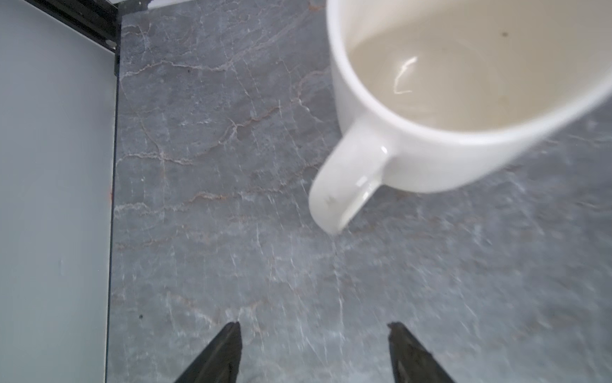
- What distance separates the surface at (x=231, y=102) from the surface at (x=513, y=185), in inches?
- My estimate is 7.5 in.
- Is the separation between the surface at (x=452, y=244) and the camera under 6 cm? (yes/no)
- No
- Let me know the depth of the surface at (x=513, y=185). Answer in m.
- 0.128 m or so.
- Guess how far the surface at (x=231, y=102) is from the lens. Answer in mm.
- Around 184 mm.
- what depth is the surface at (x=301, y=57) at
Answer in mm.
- Its depth is about 169 mm.
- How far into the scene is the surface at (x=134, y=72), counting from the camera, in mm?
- It's about 214 mm away.
